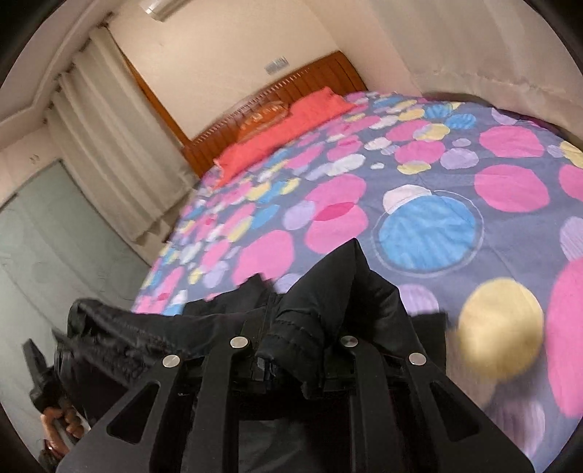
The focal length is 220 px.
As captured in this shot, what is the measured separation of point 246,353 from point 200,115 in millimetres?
1873

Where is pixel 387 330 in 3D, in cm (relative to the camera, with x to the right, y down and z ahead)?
(4.0, 3.8, 8.6)

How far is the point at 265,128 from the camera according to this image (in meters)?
1.15

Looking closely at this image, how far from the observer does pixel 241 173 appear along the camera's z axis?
1.22 meters

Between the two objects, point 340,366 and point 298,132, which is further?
point 298,132

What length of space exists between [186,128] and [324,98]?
1132 mm

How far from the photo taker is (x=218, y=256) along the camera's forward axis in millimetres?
571

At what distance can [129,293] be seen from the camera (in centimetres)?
186.4

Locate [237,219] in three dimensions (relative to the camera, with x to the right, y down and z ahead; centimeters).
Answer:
(-18.2, -7.9, 69.6)

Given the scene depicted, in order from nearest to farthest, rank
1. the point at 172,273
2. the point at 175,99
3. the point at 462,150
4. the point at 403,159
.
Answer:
the point at 462,150, the point at 403,159, the point at 172,273, the point at 175,99

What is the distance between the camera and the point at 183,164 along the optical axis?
62.85 inches

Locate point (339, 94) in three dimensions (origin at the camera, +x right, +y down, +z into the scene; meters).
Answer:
(0.315, -1.050, 1.296)

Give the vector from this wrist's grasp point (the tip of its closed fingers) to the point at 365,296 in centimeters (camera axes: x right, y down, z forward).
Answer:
(3.2, -1.2, -3.1)

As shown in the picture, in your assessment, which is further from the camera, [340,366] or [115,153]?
[115,153]

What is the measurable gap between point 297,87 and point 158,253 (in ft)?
7.18

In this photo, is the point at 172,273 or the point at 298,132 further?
the point at 298,132

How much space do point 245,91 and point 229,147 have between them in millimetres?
471

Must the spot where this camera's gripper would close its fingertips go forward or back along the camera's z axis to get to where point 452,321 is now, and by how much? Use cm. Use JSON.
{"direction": "forward", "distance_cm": 4.3}

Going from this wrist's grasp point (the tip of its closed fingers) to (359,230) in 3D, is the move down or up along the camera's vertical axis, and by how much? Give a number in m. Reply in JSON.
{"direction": "up", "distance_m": 0.058}

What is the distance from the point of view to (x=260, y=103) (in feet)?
4.52

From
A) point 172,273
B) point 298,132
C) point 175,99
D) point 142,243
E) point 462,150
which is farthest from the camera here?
point 142,243

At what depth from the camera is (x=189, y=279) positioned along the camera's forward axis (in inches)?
23.02

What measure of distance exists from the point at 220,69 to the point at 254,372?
6.116 feet

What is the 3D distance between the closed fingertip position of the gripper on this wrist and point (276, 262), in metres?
0.28

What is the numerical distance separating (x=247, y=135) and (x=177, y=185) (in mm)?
909

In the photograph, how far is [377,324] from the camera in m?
0.09

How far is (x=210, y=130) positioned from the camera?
148.9cm
